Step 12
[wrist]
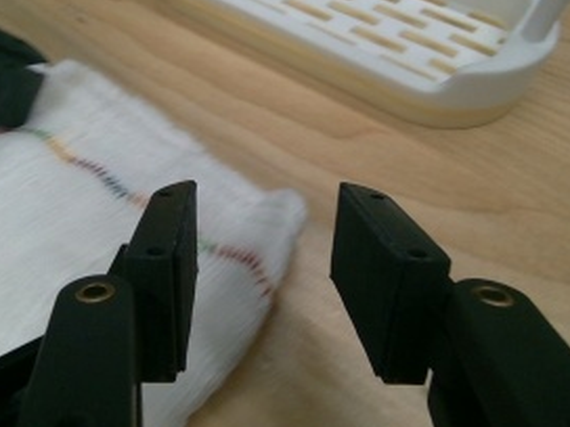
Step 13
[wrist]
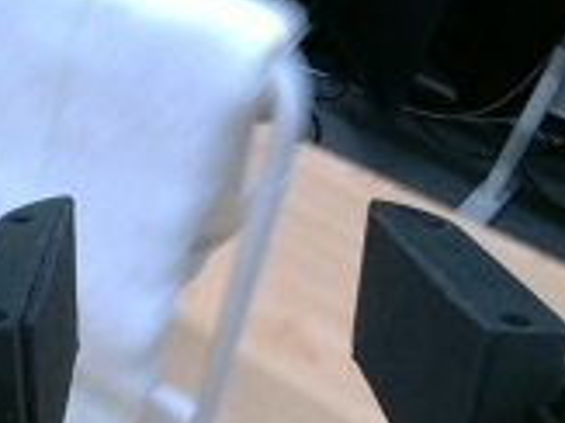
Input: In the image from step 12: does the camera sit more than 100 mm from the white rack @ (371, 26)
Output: yep
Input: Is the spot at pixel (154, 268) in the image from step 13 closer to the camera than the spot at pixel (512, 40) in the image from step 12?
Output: nope
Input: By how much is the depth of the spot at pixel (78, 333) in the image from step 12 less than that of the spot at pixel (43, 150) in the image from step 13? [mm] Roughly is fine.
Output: 129
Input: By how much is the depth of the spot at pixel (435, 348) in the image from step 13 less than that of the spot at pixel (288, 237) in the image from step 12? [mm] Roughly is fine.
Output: 49
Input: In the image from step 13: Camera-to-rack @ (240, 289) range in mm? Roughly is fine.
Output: 204
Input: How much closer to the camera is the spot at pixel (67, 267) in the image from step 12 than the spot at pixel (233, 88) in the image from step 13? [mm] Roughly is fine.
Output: 48
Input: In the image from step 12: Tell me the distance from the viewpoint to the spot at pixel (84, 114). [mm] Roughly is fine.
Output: 154
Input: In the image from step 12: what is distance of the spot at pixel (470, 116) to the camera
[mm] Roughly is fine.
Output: 164
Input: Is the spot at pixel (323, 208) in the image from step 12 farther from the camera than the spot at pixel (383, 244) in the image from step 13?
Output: yep
